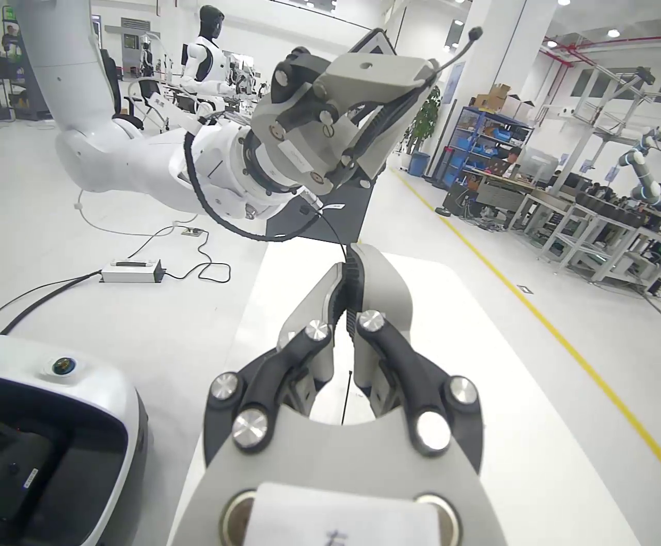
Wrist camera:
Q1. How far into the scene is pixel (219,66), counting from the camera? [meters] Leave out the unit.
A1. 2.03

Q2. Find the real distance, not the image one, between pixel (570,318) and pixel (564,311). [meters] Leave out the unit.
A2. 0.10

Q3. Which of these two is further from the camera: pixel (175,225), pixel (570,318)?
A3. pixel (570,318)

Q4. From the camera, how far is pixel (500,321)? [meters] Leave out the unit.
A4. 1.95

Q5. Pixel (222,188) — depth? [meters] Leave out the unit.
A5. 0.25

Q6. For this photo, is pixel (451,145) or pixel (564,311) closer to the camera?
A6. pixel (564,311)

